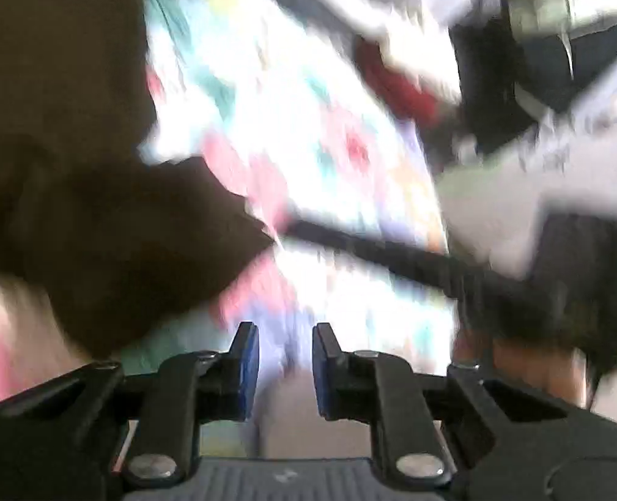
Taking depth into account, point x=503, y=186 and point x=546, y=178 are 0.304 meters apart.
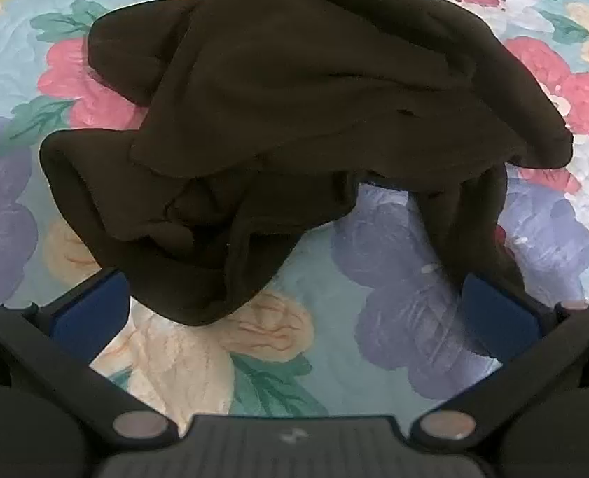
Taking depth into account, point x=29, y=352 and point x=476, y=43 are 0.299 meters apart.
